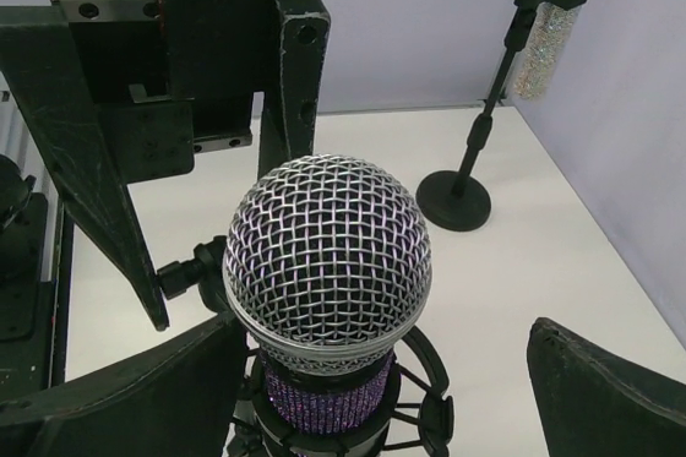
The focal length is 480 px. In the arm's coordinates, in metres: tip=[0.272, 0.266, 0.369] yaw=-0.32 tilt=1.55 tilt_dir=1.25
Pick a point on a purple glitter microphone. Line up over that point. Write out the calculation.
Purple glitter microphone: pixel (327, 273)
Spot straight below the gripper: (384, 325)
Error right in the picture: about -0.020 m
Error up in the picture: about -0.016 m (measured in the arm's xy plane; from this camera angle, the point appears above the landing spot)
Picture right, in the arm's axes = (cos(yaw), sin(yaw)) = (cos(-0.32), sin(-0.32)) = (0.949, -0.315)
Picture up, in the arm's axes = (-sin(yaw), cos(yaw)) = (0.315, 0.949)
Move = error right * picture right + error up * picture up = -0.020 * (0.949, -0.315) + (-0.016) * (0.315, 0.949) = (-0.024, -0.009) m
New position = tip + move = (0.272, 0.266) + (-0.024, -0.009) = (0.248, 0.257) m
Length of the move = sqrt((-0.024)^2 + (-0.009)^2) = 0.026 m
Lined up before moving (within 0.02 m)? 0.026 >= 0.02, so no
